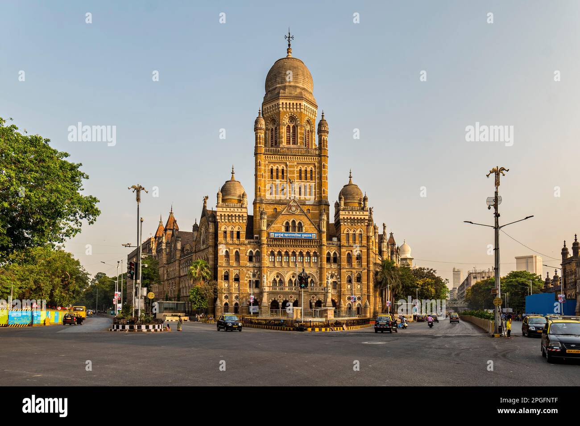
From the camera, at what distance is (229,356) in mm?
20812

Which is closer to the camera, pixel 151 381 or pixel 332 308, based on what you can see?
pixel 151 381

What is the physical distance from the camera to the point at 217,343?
93.9 ft

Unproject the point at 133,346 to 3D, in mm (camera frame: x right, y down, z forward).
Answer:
(-7449, 6326, 26062)

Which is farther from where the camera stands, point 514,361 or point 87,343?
point 87,343

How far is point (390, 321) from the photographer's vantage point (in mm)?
45375

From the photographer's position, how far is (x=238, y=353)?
73.3 ft

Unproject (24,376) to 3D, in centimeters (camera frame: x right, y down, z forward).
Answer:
(-686, 423, 1416)

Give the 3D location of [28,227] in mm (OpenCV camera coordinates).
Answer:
(-15962, 912, 33469)

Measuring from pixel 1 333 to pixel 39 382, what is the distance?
28.4 meters

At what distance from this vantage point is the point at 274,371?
52.1 feet

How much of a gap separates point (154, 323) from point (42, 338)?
46.2 ft

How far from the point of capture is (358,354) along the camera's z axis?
2164cm

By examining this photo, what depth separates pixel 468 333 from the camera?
43.0m

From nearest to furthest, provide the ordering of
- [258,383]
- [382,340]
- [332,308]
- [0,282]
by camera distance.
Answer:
[258,383]
[382,340]
[0,282]
[332,308]

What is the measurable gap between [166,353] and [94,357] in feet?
9.89

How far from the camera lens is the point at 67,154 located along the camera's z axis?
119ft

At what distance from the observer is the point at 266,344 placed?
91.6 ft

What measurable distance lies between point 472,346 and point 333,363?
38.7 feet

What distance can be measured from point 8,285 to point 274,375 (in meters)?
61.2

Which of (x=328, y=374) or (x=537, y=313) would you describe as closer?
(x=328, y=374)

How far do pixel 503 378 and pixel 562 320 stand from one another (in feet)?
24.0

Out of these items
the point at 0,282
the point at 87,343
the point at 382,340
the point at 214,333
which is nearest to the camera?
the point at 87,343
